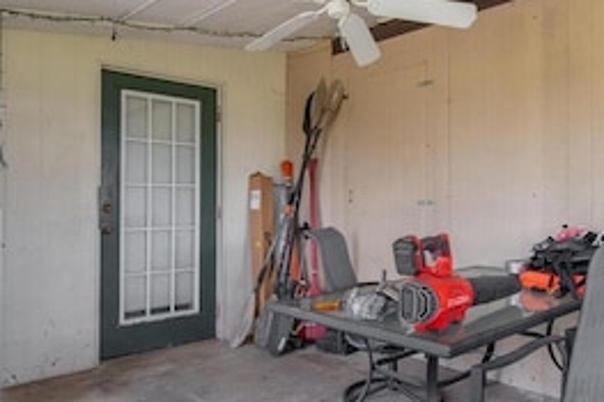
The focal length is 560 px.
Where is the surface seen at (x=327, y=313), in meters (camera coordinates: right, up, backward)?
(0.12, -0.44, -2.24)

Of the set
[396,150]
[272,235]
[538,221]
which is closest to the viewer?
[538,221]

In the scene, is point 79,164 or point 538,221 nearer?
point 538,221

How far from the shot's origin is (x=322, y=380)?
13.0 feet

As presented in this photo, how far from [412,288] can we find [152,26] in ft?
10.5

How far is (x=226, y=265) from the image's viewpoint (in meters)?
5.24

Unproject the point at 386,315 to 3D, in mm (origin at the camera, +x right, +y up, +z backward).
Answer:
(360, -452, -2216)

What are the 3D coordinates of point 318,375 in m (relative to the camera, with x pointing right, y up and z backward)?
(0.16, -1.24, -4.07)

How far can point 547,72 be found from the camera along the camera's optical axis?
330 centimetres

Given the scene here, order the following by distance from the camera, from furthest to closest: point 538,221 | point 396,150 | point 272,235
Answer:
point 272,235 > point 396,150 > point 538,221

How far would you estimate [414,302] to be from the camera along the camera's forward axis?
6.71ft

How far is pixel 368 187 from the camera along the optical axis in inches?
184

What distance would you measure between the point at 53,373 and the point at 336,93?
3061 mm

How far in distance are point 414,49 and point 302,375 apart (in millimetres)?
2570

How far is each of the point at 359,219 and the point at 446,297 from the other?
8.95 ft

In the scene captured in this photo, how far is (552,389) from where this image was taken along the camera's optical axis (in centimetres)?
335

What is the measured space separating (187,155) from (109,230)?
0.93 metres

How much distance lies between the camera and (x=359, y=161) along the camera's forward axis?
15.6 feet

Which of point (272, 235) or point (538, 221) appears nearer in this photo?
point (538, 221)

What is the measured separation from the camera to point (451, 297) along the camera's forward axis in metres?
2.06

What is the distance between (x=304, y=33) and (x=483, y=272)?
2638mm

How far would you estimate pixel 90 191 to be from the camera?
4.53m

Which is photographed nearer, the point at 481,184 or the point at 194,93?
the point at 481,184
